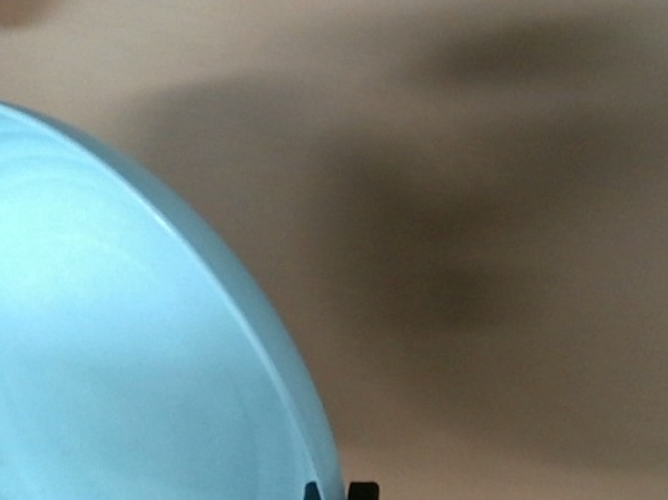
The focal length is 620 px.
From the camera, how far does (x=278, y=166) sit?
30.2 centimetres

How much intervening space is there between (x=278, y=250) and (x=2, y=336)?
0.476ft

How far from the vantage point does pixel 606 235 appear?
25.0cm

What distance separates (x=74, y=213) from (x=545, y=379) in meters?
0.218

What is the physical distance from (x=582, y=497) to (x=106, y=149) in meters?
0.283

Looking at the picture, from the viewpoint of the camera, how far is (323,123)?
0.284 metres

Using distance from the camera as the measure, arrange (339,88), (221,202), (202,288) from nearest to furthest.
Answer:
1. (202,288)
2. (339,88)
3. (221,202)

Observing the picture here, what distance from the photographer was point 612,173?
240 millimetres

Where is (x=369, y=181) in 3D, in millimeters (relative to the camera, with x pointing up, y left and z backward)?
(31, -17, -285)

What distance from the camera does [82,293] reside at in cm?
18.1

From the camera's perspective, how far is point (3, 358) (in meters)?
0.202

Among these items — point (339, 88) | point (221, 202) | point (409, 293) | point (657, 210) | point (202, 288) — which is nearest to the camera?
point (202, 288)

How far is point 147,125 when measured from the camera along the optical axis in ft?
1.062

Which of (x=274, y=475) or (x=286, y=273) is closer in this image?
(x=274, y=475)

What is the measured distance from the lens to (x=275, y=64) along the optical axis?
0.927 ft

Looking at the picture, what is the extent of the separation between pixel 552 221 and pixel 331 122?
106 millimetres

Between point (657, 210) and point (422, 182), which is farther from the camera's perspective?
point (422, 182)

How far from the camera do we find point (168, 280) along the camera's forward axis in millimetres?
168

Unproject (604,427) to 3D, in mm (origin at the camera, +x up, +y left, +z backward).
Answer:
(-85, -130, -283)

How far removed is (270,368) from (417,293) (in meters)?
0.178

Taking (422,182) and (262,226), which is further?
(262,226)

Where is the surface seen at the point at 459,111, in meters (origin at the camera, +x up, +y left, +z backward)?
(0.057, -0.052, -0.256)

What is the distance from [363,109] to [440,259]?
76 millimetres
